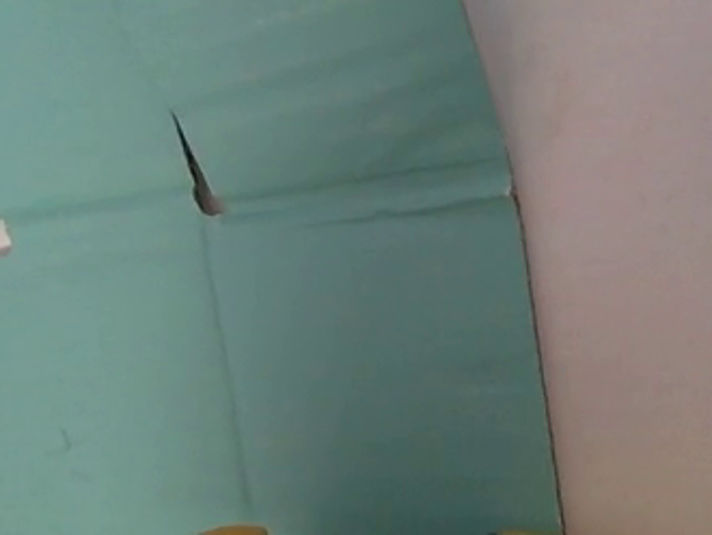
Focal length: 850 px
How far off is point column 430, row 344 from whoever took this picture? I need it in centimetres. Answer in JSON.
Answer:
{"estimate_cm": 8.9}
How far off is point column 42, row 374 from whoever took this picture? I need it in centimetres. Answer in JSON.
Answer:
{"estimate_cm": 11.5}
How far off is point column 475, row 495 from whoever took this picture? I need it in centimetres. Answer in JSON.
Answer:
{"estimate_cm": 9.0}
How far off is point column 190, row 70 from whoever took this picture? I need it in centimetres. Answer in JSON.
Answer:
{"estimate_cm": 9.4}
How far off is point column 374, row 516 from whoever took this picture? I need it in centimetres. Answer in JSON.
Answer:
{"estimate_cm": 9.6}
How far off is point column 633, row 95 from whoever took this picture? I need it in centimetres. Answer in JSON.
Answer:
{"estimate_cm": 7.9}
